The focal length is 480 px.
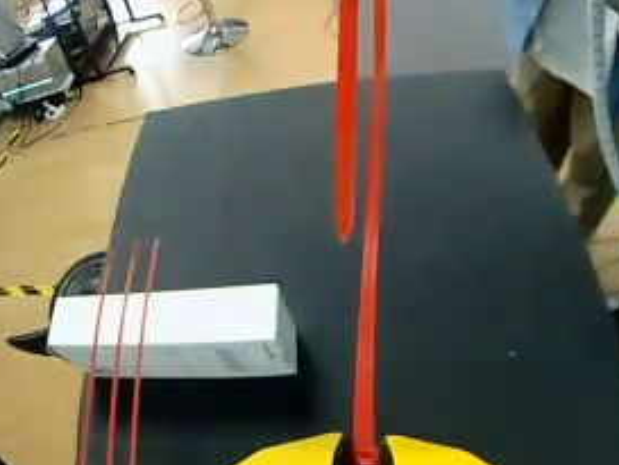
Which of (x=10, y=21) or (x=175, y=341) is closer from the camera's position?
(x=175, y=341)

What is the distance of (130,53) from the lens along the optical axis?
2631 mm

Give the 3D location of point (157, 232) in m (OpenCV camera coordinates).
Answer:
(-0.230, 0.000, 0.702)

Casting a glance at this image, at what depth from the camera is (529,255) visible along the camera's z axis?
23.03 inches

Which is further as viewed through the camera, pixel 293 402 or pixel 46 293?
pixel 46 293

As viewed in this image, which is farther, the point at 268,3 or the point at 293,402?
the point at 268,3

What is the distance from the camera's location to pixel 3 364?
4.973 feet

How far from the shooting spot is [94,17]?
2.646m

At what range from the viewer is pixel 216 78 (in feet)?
7.501

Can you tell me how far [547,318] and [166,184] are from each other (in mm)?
599

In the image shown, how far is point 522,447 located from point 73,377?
1468 millimetres

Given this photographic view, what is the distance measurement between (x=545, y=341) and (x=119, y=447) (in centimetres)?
53.3

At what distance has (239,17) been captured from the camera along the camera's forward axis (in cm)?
264.8

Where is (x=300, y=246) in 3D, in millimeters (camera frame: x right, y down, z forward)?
(-12, 18, 648)

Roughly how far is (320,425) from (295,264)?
216 mm

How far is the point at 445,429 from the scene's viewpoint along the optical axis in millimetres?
477

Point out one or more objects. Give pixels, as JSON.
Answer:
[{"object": "red cable tie", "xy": [370, 352]}]

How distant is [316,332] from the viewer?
571mm
